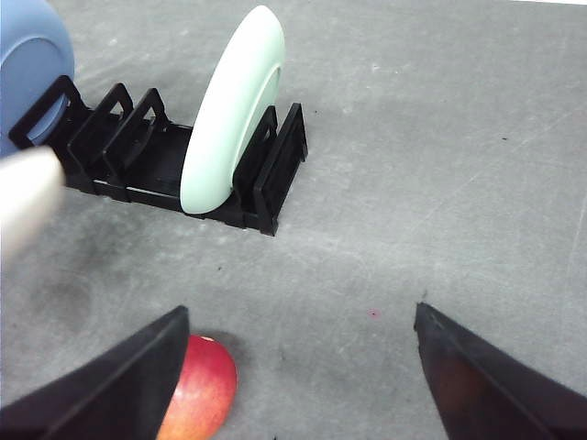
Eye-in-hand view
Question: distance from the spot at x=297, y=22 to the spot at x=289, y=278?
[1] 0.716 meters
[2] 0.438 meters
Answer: 2

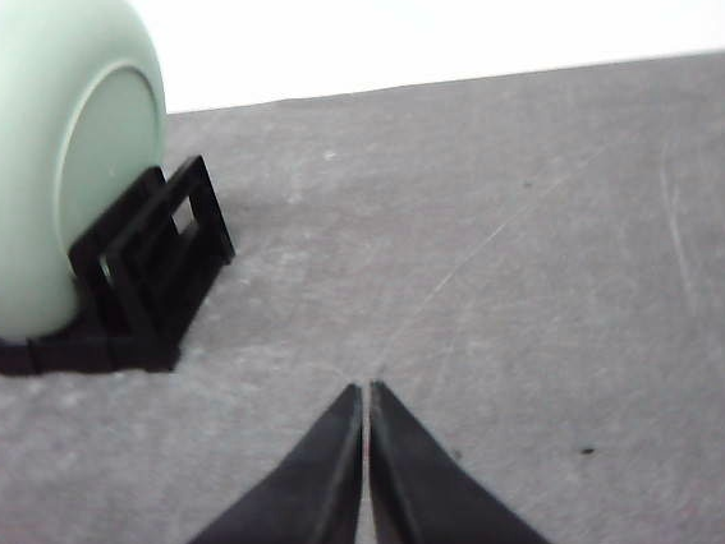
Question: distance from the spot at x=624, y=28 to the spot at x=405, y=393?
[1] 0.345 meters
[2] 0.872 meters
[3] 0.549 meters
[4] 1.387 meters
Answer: 3

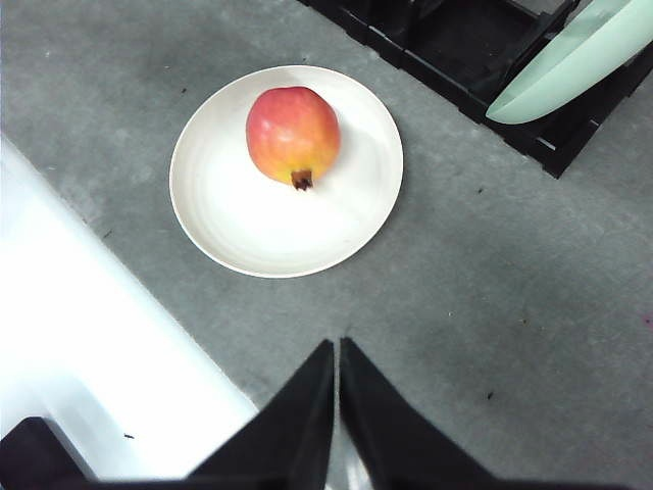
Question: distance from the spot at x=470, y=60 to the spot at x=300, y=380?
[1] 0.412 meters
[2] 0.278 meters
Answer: 1

